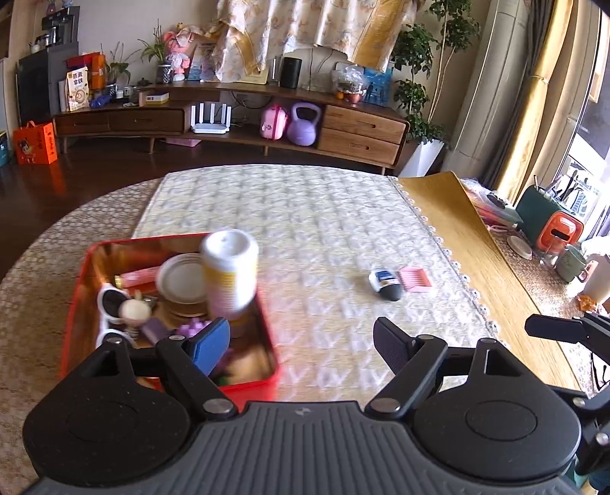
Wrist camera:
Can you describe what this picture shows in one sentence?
A black gripper reaches over a round table with a lacy cover and a red tray full of small items, with a long wooden cabinet and green plants along the far wall of a sunlit room.
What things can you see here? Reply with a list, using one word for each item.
Gripper, table, tray, tablecloth, cabinet, kettlebell, router, plants, curtains, mug
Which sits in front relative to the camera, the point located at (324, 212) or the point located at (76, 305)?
the point located at (76, 305)
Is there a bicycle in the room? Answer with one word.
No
